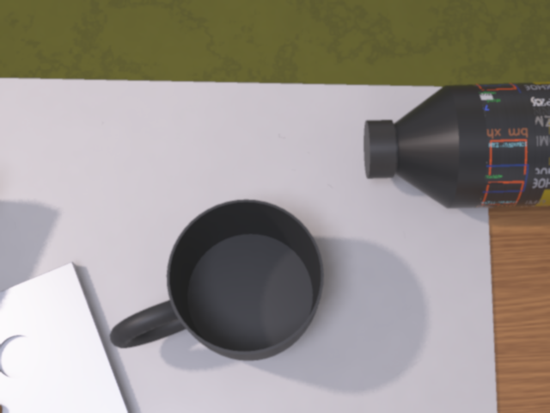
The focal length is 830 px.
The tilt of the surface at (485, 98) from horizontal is 27°.
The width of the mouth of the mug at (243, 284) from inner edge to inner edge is 69 mm.
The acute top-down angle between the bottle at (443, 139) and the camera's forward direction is 89°.
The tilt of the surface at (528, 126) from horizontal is 3°.
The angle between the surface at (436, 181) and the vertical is 23°.
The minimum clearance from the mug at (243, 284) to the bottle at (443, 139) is 47 mm.
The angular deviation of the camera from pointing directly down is 16°.
